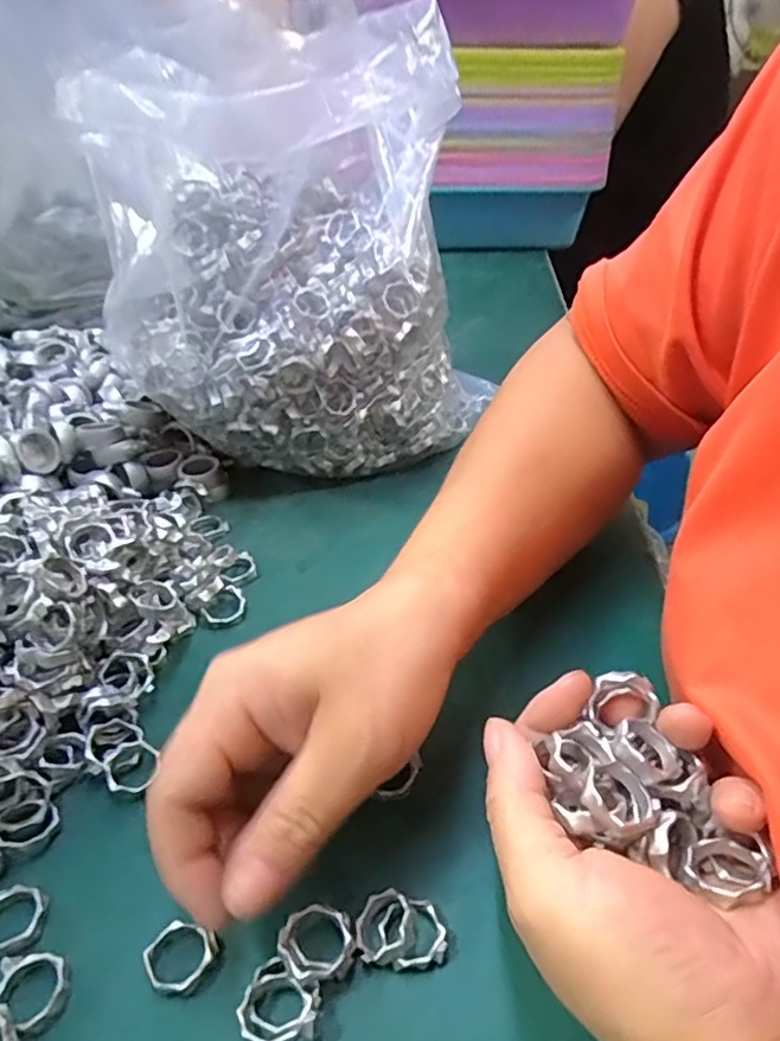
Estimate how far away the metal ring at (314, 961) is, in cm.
20.6
